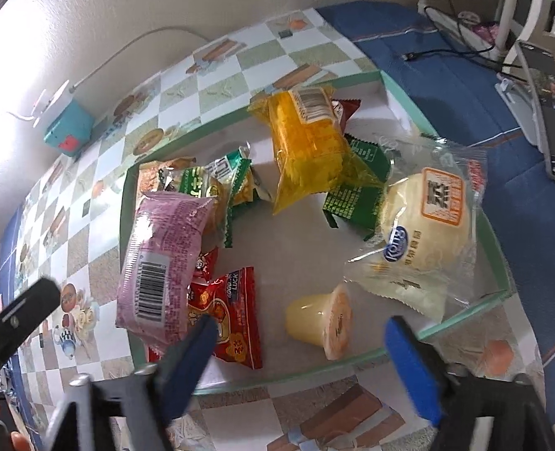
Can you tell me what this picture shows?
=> A shallow bin holding assorted snack packets and a small pale wooden-looking object sits on a table with a patterned cloth, with dark gripper parts visible at the edges of the view.
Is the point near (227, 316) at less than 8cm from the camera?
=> No
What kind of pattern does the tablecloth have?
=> It has a patchwork of squares, some plain and some with decorative motifs.
